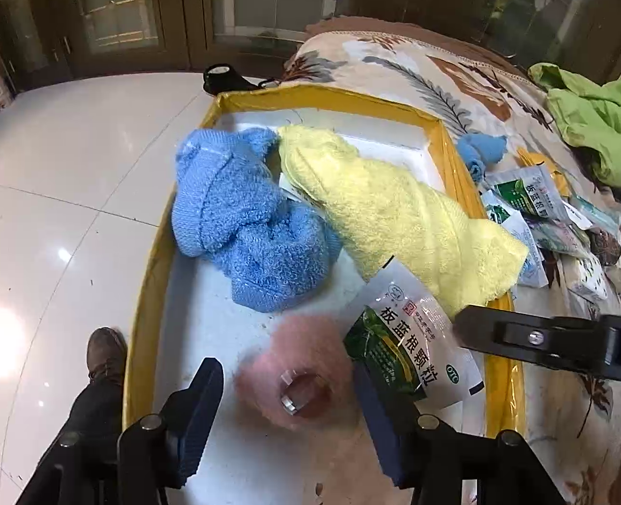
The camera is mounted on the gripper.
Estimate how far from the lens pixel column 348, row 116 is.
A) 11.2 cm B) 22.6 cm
B
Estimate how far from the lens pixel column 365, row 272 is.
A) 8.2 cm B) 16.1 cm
B
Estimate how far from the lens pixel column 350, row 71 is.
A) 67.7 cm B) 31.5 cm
B
